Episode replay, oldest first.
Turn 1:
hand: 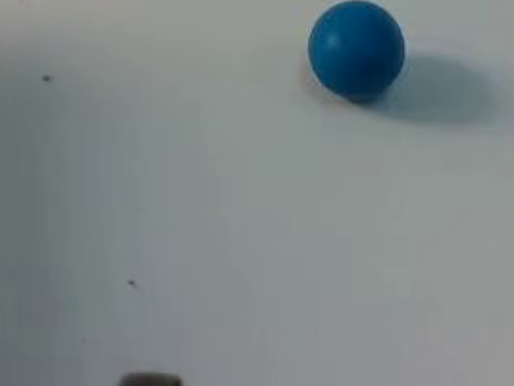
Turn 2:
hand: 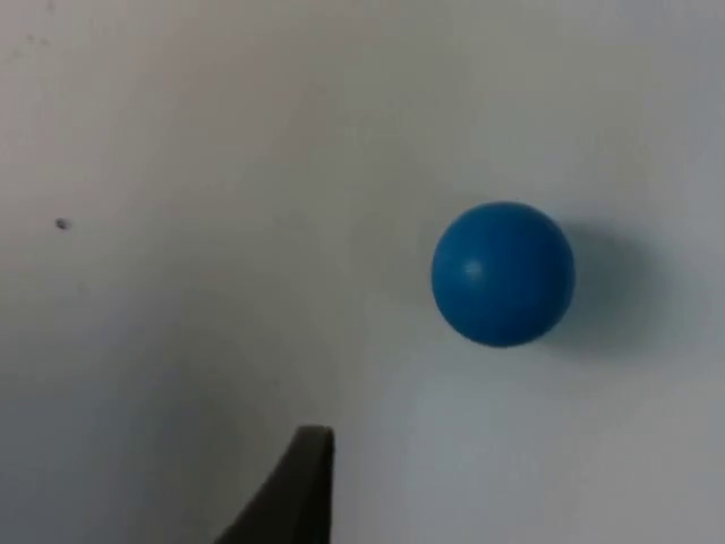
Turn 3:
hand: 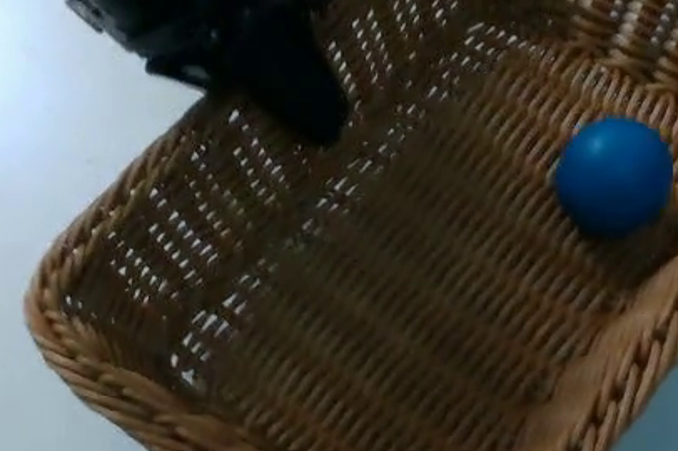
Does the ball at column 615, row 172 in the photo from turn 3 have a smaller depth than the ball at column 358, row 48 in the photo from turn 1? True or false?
True.

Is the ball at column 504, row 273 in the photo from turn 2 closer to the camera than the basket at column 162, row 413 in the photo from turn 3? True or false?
True.

